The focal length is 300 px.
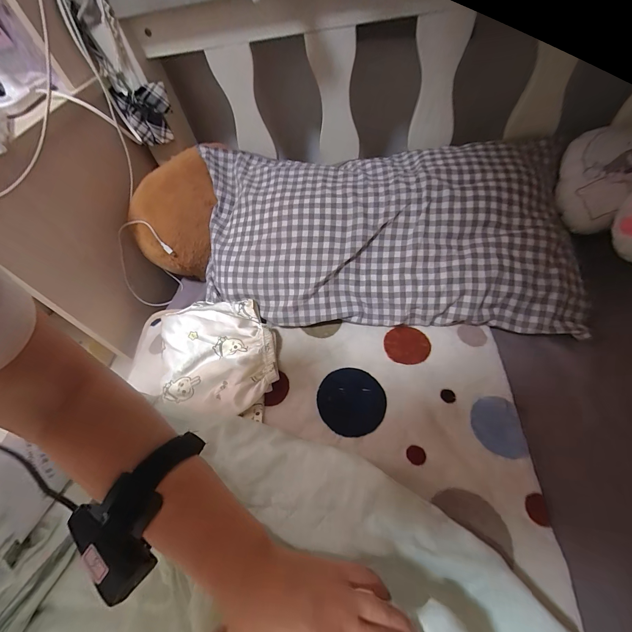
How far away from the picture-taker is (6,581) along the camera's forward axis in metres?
0.326

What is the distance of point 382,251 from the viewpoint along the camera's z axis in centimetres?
55.1

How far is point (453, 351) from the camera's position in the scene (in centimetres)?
51.6

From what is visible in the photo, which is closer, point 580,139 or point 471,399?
point 471,399

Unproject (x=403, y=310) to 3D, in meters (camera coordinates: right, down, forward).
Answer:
(0.155, -0.010, 0.538)

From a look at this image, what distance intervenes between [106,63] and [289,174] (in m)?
0.388

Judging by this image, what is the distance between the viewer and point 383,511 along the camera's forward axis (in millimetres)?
352

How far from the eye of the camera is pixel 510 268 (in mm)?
502

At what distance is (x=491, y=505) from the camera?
15.35 inches

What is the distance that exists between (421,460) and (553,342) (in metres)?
0.291

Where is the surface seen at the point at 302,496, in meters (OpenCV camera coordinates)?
(-0.017, 0.227, 0.382)

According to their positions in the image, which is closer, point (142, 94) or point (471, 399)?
point (471, 399)

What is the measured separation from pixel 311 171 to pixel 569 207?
48.4 cm

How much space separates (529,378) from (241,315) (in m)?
0.492

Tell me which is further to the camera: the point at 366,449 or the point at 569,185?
the point at 569,185

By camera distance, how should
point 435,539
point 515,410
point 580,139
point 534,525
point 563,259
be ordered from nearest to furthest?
point 435,539, point 534,525, point 515,410, point 563,259, point 580,139

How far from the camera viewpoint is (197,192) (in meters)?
0.650

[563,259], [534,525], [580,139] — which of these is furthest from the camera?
[580,139]

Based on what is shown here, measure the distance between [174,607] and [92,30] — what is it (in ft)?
2.879

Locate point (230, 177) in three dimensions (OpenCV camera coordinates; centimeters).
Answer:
(-18.8, -30.4, 66.8)

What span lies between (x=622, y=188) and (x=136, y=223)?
874mm

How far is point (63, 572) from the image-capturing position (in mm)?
376

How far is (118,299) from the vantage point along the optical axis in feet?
2.124
